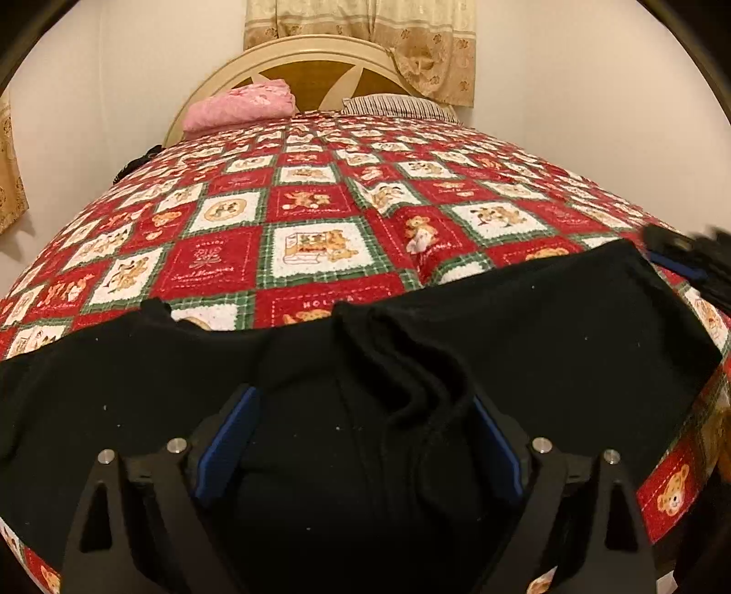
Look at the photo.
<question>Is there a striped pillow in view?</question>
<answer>yes</answer>
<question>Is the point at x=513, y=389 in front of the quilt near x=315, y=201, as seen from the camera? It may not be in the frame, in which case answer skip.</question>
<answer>yes</answer>
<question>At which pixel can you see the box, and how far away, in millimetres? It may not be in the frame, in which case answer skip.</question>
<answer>skip</answer>
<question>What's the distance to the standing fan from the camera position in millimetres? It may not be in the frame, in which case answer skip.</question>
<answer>skip</answer>
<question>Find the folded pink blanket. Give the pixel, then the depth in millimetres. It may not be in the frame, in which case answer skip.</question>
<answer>x=241, y=107, 955 mm</answer>
